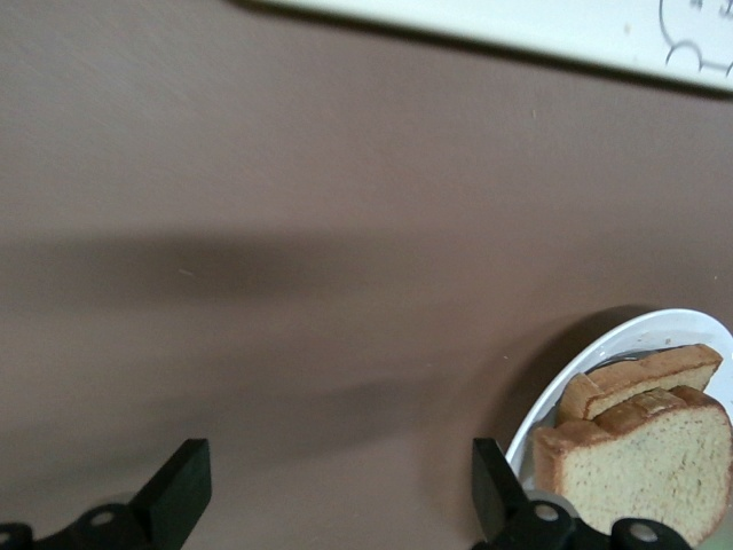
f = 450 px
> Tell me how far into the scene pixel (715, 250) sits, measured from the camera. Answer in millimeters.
Its depth is about 313 millimeters.
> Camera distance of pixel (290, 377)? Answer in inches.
8.4 inches.
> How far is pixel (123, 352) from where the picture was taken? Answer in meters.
Pixel (123, 352) sits about 0.181 meters away.
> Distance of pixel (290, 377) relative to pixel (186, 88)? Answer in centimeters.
About 13.1 centimeters, straight-line.
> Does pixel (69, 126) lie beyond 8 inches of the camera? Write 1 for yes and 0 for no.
0
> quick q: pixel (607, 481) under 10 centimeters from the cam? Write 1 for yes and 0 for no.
0
